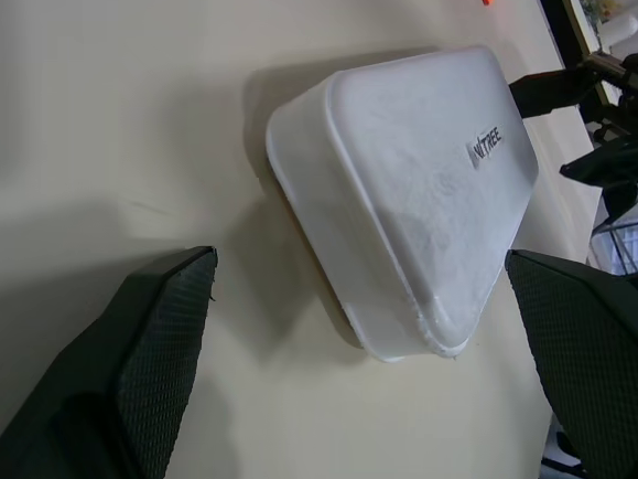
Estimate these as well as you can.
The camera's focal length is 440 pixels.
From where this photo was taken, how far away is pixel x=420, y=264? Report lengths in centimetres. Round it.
About 11 cm.
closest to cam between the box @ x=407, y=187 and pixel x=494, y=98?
The box @ x=407, y=187 is the nearer one.
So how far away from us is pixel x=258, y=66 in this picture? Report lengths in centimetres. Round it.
It's about 13 cm away.
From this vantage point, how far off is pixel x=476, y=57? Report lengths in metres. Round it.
It's 0.19 m away.
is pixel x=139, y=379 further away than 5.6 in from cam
No
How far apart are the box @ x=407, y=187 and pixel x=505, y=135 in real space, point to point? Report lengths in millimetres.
I get 108 mm.
